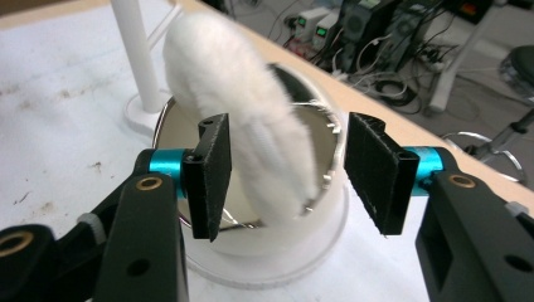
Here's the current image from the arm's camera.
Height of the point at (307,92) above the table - 11.7 cm
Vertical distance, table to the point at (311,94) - 11.7 cm
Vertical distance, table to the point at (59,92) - 0.0 cm
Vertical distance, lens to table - 22.1 cm
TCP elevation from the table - 13.2 cm
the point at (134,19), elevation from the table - 11.1 cm
